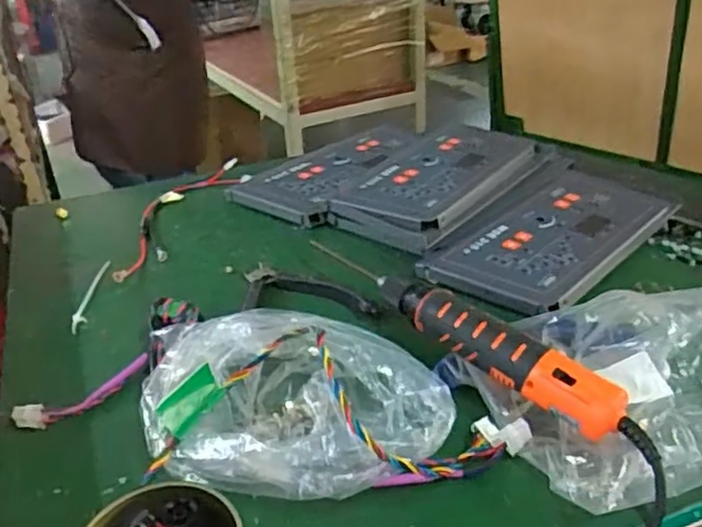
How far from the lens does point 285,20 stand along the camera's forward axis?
187.2 centimetres

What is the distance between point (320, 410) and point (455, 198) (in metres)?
0.338

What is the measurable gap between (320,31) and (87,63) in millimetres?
644

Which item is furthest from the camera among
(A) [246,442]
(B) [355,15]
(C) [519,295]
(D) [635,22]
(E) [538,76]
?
(B) [355,15]

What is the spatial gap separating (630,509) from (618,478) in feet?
0.067

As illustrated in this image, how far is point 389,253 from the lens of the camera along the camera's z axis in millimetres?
715

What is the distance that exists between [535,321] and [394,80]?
5.515ft

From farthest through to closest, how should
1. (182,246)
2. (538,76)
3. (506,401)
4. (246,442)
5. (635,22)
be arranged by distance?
(538,76)
(635,22)
(182,246)
(506,401)
(246,442)

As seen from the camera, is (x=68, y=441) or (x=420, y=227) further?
(x=420, y=227)

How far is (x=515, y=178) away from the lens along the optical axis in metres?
0.805

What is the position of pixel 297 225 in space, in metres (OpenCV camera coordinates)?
(-0.063, -0.045, 0.787)

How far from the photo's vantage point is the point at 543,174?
821 mm

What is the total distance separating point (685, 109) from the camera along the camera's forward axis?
54.86 inches

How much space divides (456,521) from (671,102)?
4.079 ft

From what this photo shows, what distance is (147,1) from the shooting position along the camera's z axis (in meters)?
1.503

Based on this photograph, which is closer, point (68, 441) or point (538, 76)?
point (68, 441)

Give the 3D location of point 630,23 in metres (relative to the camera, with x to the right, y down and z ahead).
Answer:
(0.564, -0.484, 1.359)

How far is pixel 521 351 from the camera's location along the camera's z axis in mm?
487

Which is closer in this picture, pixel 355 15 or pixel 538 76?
pixel 538 76

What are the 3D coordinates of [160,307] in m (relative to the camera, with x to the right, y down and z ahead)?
(-0.167, 0.039, 0.592)

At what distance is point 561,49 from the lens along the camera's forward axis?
1.508m

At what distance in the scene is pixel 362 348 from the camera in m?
0.511

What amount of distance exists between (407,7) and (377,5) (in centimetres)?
8.8
